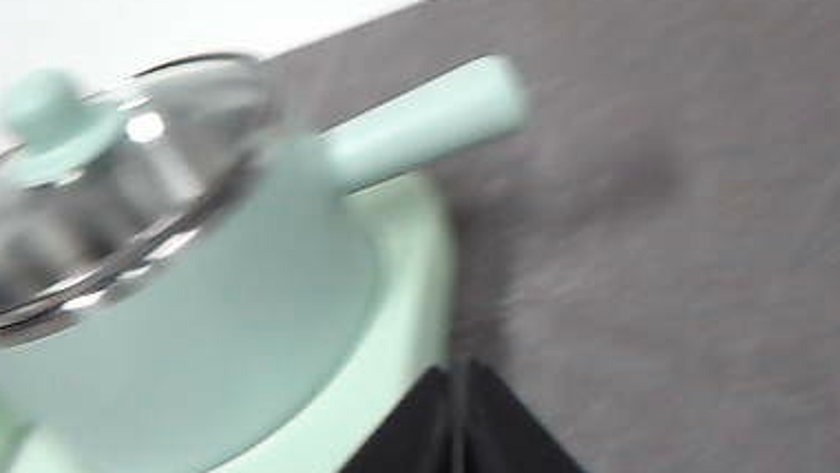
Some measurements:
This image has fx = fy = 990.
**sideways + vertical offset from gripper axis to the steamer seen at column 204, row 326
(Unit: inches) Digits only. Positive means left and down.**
[+3.3, +4.0]

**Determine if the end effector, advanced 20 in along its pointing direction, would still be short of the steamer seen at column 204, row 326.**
no

